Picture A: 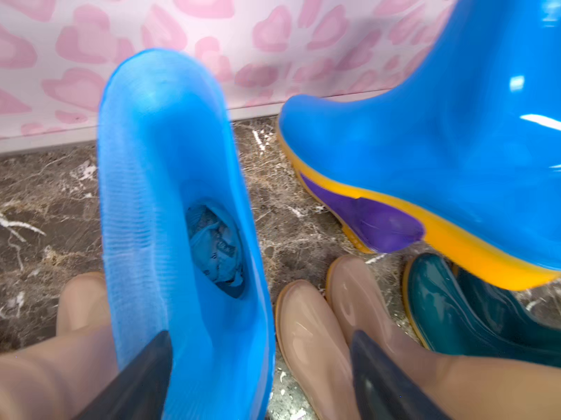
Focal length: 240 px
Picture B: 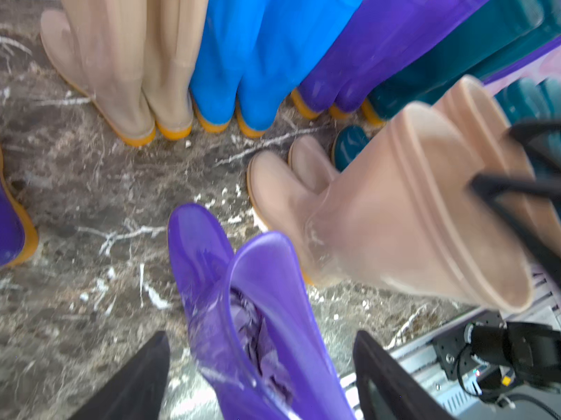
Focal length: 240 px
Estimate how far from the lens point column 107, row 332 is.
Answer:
around 11.4 inches
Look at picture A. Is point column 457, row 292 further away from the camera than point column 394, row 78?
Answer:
no
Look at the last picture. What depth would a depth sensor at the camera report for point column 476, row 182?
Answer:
around 5.9 inches
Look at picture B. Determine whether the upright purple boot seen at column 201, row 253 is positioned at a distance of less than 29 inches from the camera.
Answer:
yes
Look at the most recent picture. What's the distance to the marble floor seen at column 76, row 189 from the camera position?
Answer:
around 12.6 inches
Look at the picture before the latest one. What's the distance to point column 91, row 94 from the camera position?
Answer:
around 11.8 inches
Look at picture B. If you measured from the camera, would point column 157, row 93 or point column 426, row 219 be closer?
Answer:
point column 426, row 219
